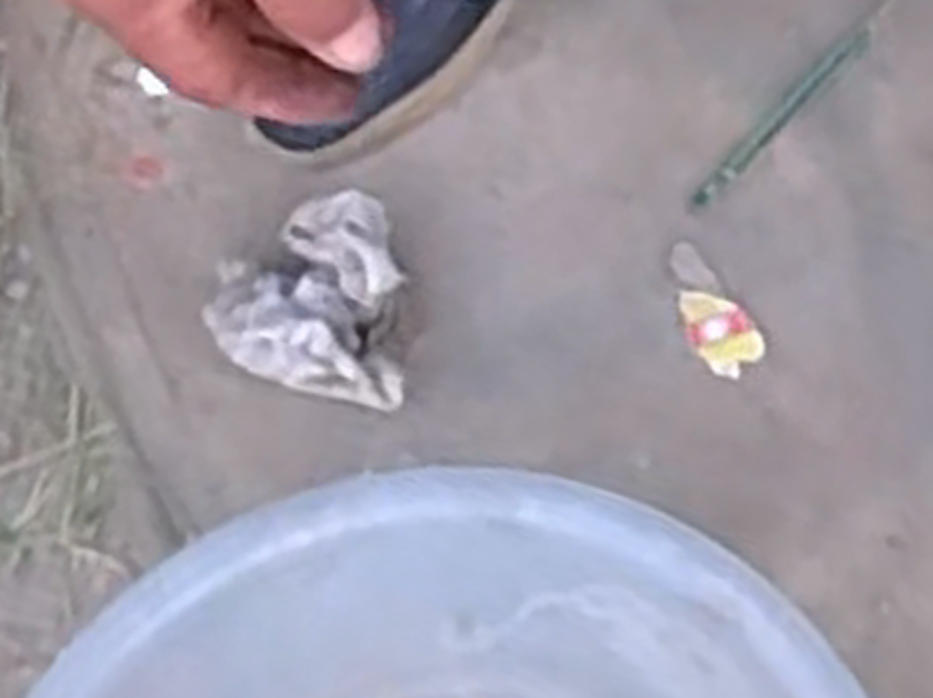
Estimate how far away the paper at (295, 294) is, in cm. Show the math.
Edges: (344, 189), (342, 404)
Physical size ~ 9.7 cm
Size in the image = sqrt((344 - 342)**2 + (404 - 189)**2) = 215 px
Focal length ~ 1860 px
Depth = focal length * physical size / size in the image = 1860 * 9.7 / 215 = 83.9 cm
